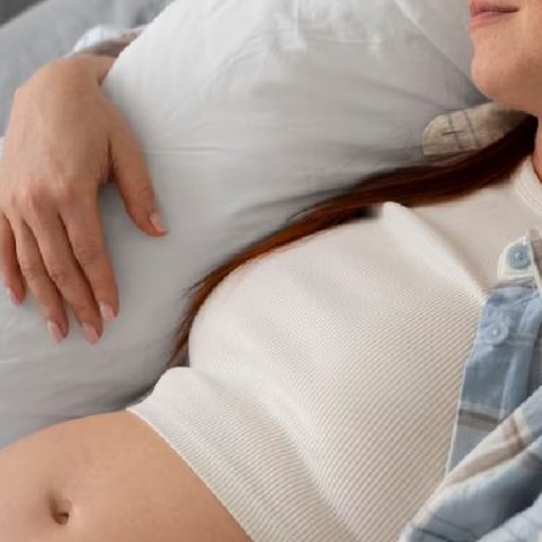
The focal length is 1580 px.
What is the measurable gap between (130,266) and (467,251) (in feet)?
0.94

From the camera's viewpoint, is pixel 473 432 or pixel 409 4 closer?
pixel 473 432

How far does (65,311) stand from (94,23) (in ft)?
1.69

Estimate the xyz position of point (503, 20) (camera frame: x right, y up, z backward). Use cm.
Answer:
(18, 19, -120)

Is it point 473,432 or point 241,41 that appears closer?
point 473,432

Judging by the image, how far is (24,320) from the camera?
1344 mm

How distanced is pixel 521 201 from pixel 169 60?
0.33m

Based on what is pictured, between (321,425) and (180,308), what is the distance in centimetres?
23

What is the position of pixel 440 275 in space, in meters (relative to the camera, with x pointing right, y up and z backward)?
(0.13, 0.00, -1.24)

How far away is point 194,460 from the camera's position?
1.20 m

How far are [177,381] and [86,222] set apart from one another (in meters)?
0.15

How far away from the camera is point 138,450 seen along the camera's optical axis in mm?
1233

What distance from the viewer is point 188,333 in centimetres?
139

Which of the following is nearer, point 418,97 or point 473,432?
point 473,432

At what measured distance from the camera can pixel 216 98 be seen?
1343 mm

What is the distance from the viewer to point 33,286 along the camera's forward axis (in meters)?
1.33

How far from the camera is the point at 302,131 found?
134 cm

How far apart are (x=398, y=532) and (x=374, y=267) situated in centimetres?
22

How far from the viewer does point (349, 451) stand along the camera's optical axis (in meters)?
1.16

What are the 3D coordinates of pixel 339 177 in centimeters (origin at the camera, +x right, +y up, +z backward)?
(6, 8, -136)

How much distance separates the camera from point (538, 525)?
3.44 feet
